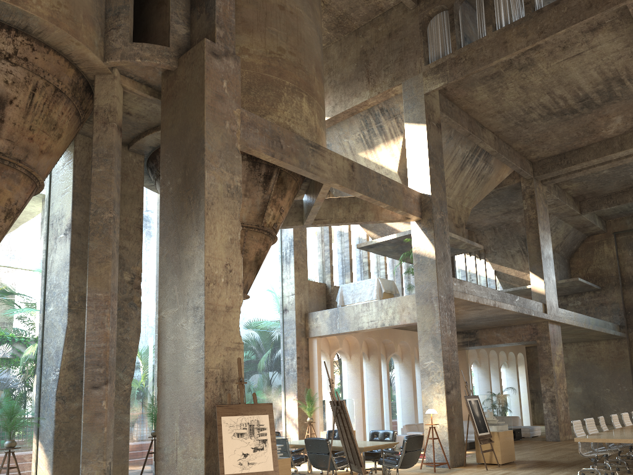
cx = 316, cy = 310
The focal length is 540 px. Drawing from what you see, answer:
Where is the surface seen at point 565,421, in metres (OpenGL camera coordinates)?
(8.12, -3.60, -17.73)

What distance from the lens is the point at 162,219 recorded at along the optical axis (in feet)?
25.3

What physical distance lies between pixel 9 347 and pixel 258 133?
3927 cm

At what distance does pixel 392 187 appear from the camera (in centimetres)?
1207

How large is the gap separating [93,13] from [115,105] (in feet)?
3.95

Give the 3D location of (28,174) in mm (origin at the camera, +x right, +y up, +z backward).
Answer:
(-4081, 1927, -7687)

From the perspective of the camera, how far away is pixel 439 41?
528 inches

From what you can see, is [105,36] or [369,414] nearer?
[105,36]

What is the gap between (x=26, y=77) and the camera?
7172 millimetres

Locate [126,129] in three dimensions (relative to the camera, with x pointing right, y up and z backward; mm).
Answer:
(-3406, 3249, -9734)

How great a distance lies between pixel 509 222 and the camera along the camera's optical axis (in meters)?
23.4

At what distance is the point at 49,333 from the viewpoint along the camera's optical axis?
31.1 feet

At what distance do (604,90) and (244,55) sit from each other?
10117 mm

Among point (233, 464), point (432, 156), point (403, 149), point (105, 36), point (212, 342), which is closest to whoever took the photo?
point (233, 464)

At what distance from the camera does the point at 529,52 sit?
498 inches

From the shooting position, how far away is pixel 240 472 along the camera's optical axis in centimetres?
620

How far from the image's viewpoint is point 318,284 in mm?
16512

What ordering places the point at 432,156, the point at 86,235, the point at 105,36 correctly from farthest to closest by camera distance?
the point at 432,156
the point at 86,235
the point at 105,36

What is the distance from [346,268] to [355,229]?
41.0 m

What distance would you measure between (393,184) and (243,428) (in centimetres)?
753

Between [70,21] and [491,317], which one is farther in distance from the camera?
[491,317]

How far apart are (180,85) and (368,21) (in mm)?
8922

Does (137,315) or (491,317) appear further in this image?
(491,317)
